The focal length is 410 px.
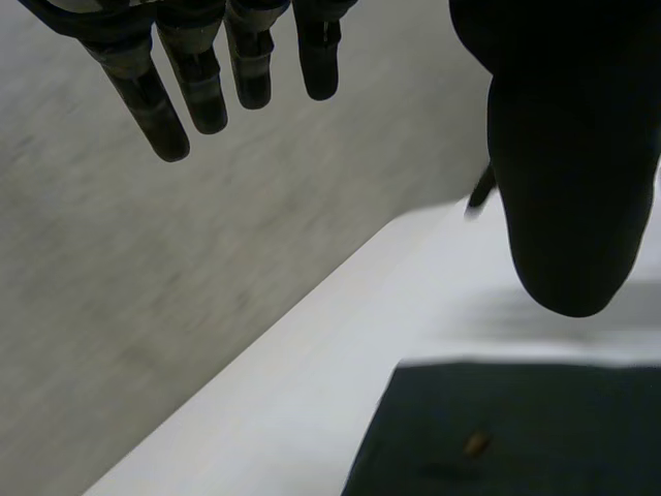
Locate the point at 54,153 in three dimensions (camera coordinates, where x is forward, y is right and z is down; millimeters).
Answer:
(544, -376, -133)

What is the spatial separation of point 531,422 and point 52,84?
68.6 cm

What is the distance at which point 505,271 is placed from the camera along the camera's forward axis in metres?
0.500

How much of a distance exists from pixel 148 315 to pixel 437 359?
0.425 m

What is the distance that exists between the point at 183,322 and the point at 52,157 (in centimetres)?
29.4

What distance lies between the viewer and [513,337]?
0.386m

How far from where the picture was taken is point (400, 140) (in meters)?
1.011

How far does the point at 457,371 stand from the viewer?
0.382 metres

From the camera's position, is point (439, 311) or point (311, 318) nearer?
point (439, 311)

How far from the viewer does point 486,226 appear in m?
0.648

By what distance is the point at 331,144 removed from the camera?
86.4 cm

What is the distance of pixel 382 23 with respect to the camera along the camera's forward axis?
101.1cm

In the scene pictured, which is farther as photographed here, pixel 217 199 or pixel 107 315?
pixel 217 199

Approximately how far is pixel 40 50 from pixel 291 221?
0.451 m

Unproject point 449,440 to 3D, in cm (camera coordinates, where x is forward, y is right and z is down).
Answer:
(31.5, 9.2, 14.8)

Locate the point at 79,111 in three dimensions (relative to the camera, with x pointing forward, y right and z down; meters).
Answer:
(0.568, -0.357, -0.199)

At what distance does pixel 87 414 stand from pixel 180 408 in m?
0.123

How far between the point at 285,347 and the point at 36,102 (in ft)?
1.575

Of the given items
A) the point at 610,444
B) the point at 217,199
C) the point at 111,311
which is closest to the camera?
the point at 610,444

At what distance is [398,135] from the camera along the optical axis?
39.64 inches

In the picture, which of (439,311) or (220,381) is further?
(220,381)

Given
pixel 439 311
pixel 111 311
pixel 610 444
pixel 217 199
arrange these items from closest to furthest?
pixel 610 444 < pixel 439 311 < pixel 111 311 < pixel 217 199

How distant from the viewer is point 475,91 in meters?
1.269
